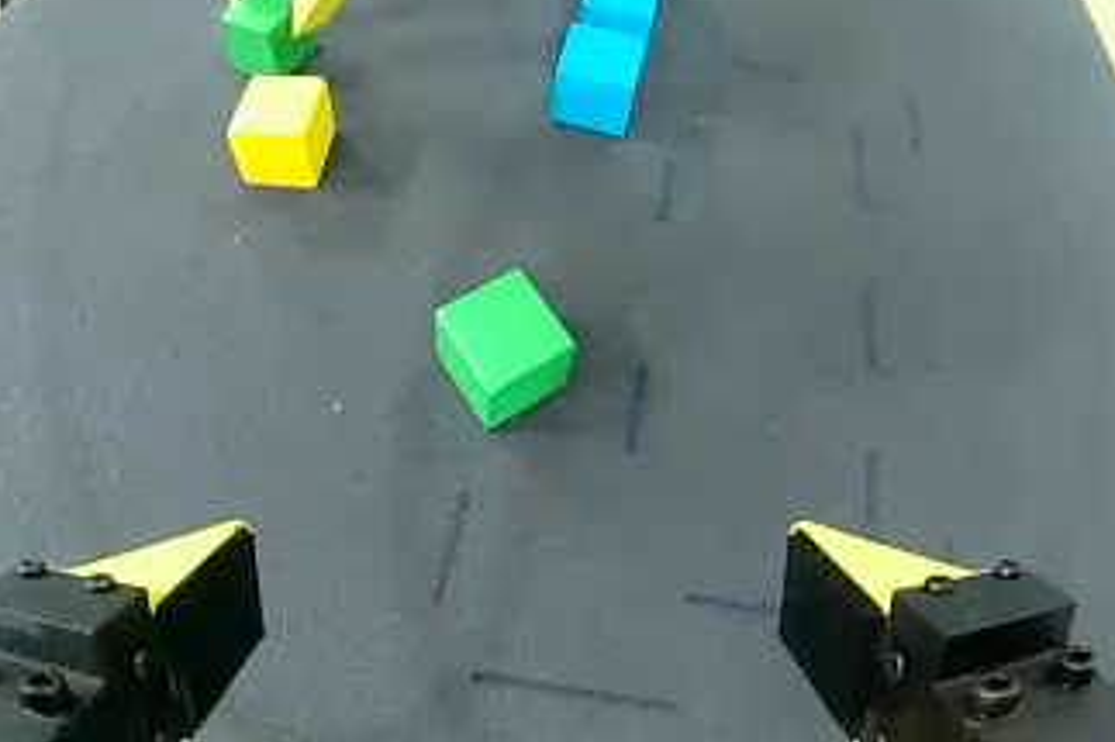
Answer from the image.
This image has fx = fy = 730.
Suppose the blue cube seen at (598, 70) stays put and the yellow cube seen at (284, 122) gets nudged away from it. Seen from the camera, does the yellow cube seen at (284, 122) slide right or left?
Left
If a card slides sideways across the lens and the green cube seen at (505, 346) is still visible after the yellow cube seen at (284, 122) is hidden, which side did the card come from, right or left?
Left
